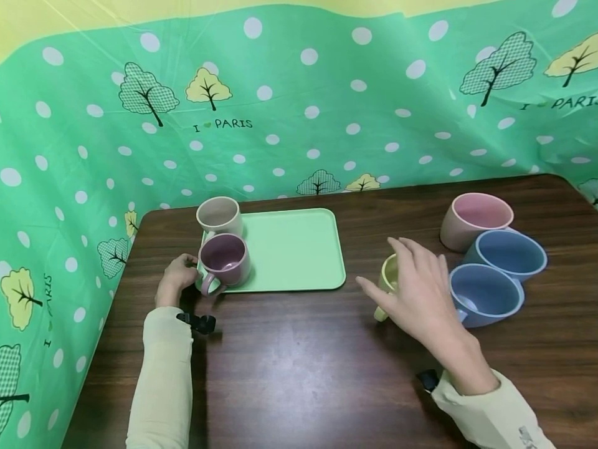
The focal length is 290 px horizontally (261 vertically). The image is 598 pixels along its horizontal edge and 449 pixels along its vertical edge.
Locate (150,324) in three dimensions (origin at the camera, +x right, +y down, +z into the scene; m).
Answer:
(-0.224, 0.168, 0.412)

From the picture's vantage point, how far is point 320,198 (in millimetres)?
733

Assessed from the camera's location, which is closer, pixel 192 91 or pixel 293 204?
pixel 192 91

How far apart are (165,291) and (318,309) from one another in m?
0.28

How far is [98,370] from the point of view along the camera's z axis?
1.593 feet

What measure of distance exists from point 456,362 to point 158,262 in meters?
0.57

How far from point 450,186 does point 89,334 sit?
2.750ft

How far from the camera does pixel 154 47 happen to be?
408mm

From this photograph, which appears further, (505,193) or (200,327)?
(505,193)

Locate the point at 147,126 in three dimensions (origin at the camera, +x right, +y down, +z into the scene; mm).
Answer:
(-290, -210, 524)

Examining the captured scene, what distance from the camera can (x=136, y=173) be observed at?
627 mm

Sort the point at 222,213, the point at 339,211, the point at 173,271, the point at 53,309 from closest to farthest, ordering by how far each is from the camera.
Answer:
the point at 53,309, the point at 173,271, the point at 222,213, the point at 339,211

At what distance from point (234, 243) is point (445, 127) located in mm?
433

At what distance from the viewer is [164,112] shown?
1.635ft

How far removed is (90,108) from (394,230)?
64.3 centimetres

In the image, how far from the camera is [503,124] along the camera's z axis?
1.999 feet

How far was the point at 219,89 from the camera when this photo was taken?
47.7cm

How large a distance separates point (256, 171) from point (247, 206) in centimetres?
12.5

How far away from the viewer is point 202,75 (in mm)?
458

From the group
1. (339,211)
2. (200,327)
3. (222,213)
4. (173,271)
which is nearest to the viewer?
(200,327)

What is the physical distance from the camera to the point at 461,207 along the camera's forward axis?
1.826ft

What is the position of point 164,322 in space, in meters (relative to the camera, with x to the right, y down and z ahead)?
(-0.203, 0.165, 0.413)

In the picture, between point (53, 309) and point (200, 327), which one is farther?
point (200, 327)
